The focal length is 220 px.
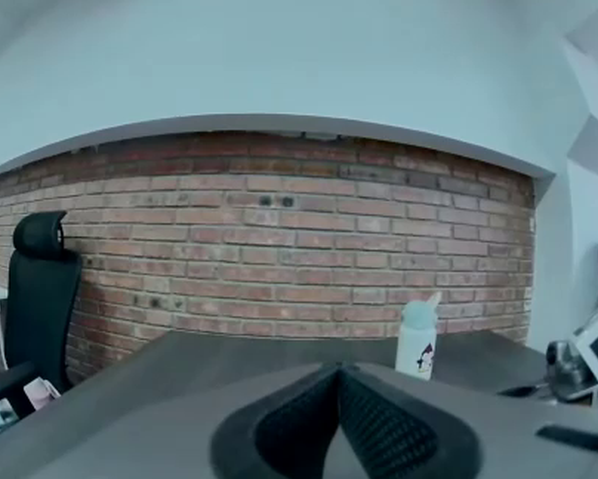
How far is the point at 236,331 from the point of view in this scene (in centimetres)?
70.2

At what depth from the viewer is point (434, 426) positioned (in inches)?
1.58

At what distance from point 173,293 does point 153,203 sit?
32.5cm

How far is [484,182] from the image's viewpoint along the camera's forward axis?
2.252 ft

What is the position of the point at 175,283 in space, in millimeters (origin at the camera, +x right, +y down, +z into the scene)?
(-425, 143, 728)

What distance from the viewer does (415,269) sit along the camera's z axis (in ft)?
2.238

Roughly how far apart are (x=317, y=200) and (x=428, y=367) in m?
0.569

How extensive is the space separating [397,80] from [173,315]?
42.12 inches

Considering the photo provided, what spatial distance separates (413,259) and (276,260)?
0.460m

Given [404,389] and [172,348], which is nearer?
[404,389]

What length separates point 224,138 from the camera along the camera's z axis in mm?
750

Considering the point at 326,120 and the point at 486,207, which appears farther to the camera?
the point at 486,207

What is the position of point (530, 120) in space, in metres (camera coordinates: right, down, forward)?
(0.898, -0.511, 0.547)

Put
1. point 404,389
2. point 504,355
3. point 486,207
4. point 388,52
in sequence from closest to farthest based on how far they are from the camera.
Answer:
1. point 404,389
2. point 504,355
3. point 388,52
4. point 486,207

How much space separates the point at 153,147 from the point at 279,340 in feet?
2.736

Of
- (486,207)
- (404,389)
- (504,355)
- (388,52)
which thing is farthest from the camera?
(486,207)

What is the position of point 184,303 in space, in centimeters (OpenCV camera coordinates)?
(-39.4, 21.2, 72.1)

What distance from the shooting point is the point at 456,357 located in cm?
47.9

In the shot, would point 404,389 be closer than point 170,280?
Yes

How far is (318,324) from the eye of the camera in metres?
0.688

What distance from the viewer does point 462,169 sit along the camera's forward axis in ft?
2.281

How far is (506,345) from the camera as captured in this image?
48.9 centimetres

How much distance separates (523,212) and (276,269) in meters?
1.050
